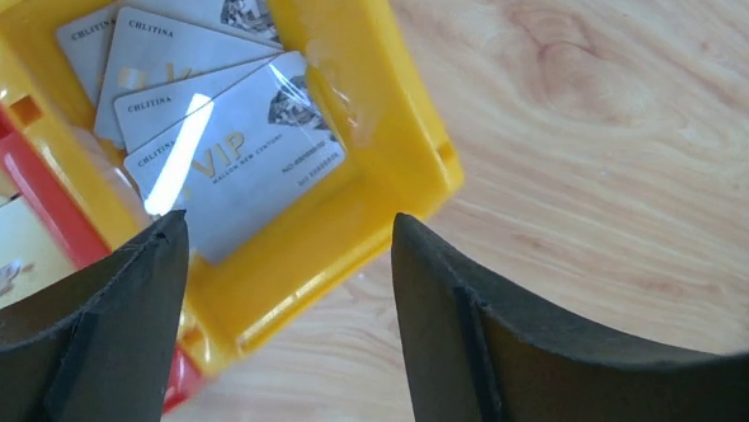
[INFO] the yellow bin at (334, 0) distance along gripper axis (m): 0.09
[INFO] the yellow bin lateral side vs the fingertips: right
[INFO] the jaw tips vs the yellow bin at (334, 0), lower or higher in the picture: lower
